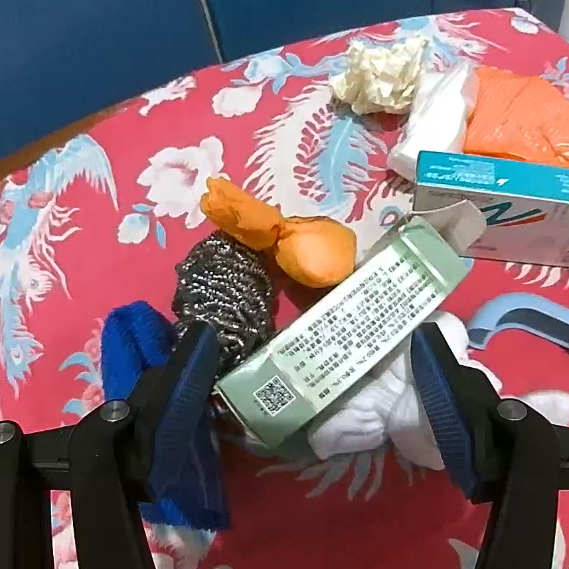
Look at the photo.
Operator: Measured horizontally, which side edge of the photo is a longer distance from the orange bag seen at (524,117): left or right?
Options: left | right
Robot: left
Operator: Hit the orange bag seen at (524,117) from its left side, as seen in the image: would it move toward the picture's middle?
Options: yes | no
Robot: no
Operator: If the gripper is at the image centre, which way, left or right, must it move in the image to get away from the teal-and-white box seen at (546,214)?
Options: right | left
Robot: left
